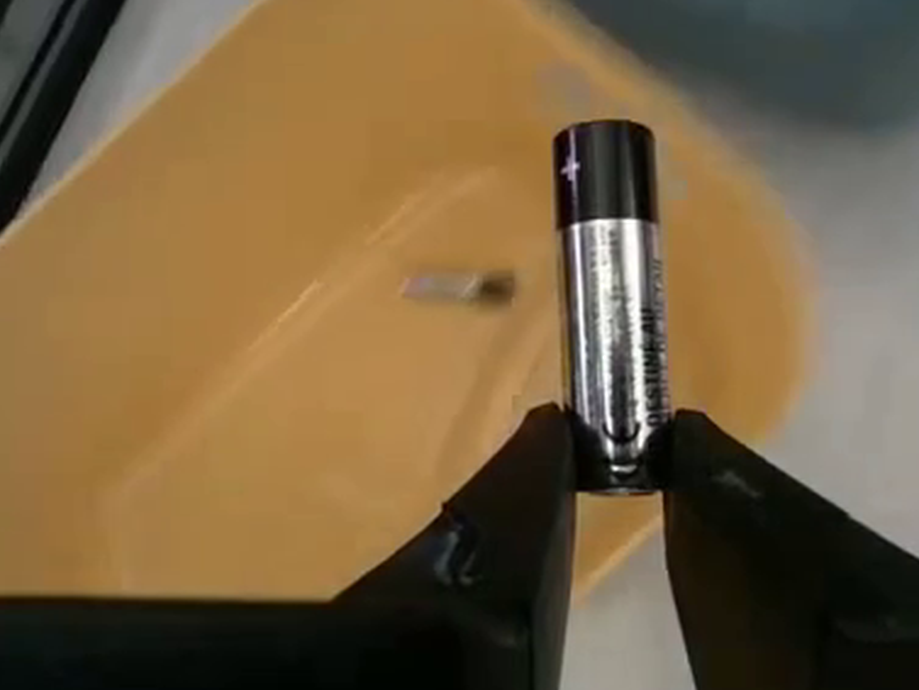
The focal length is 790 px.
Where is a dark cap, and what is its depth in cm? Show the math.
Location: (608, 174)
Opposite edges: (601, 120), (607, 217)
Span in the image = √((607 - 601)² + (217 - 120)²) = 97 px
Real span ≈ 1.4 cm
Distance from the camera = focal length · real span / span in the image = 790 · 1.4 / 97 = 11.4 cm
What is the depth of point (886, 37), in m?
0.236
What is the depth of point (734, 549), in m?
0.071
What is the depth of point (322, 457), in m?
0.324
